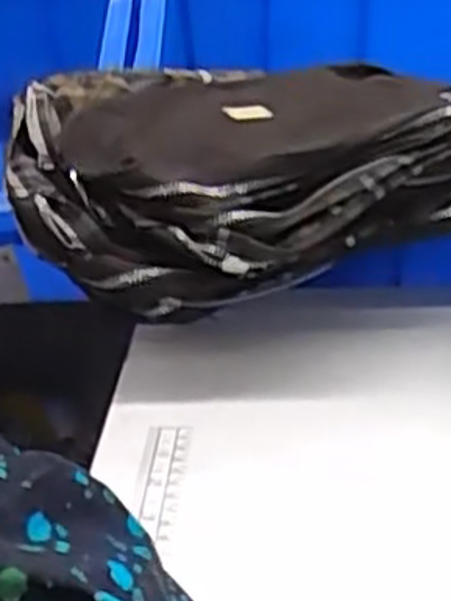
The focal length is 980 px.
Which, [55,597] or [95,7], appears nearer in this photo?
[55,597]

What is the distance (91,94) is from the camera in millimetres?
596

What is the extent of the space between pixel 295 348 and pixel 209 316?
0.205 feet

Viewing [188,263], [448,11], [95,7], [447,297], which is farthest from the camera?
[448,11]

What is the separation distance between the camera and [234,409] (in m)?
0.527

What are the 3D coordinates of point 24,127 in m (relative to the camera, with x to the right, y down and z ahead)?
(-0.113, -0.098, 0.558)

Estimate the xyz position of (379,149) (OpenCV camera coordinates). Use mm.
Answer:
(89, -87, 559)

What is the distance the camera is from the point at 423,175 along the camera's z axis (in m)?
0.561

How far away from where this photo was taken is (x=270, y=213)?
52.4 centimetres

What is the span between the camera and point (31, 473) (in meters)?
0.321

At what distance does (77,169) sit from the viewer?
0.537 m

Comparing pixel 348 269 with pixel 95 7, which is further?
pixel 95 7

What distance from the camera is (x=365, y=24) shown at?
88.9cm

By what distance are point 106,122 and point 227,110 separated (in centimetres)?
9.4

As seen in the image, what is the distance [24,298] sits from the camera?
657 millimetres

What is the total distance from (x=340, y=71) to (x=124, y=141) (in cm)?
18.3

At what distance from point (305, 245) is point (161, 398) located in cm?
11.2

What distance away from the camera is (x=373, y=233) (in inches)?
22.68

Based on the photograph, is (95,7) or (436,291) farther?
(95,7)

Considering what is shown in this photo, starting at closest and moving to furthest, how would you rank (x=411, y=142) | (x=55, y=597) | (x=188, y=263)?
(x=55, y=597)
(x=188, y=263)
(x=411, y=142)

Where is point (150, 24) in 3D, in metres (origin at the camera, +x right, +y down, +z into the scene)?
(-0.062, -0.230, 0.819)

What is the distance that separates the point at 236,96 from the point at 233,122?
0.098 ft

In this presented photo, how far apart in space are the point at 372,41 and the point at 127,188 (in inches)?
18.41
